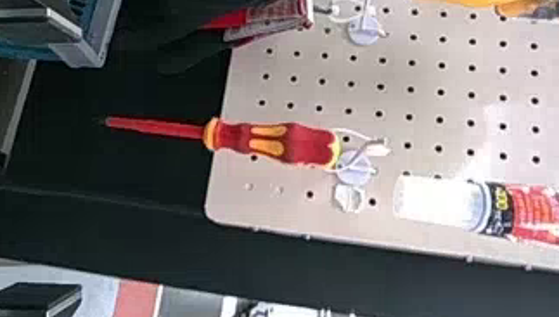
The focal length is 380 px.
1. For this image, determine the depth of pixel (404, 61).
The z-distance from the camera to pixel (404, 61) is 0.387 m.
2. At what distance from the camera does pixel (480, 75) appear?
Relative to the camera, pixel (480, 75) sits at a depth of 0.381 m.
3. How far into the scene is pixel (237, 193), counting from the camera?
The distance from the camera to pixel (237, 193) comes out to 0.359 m.
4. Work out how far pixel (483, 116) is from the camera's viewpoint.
Relative to the camera, pixel (483, 116) sits at a depth of 0.371 m.
